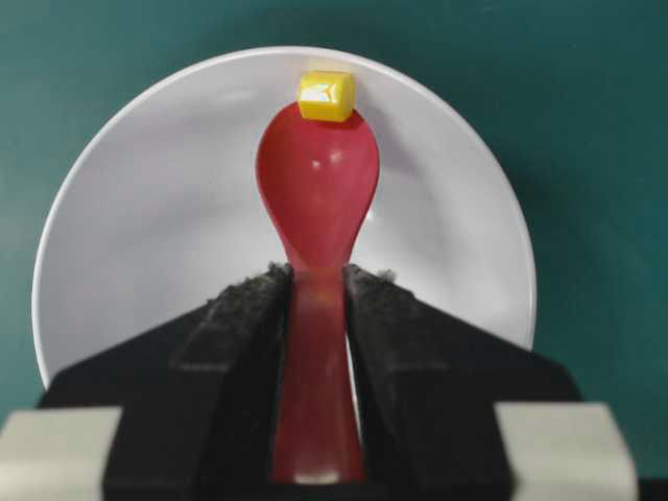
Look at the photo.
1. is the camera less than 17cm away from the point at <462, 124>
nope
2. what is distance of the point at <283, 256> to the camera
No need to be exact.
about 27cm
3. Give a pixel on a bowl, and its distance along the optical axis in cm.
<158, 209>, 25cm
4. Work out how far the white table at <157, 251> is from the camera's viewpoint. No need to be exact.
I can't tell, because I don't see any white table.
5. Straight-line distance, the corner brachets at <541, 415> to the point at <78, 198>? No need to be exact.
I can't spot any corner brachets.
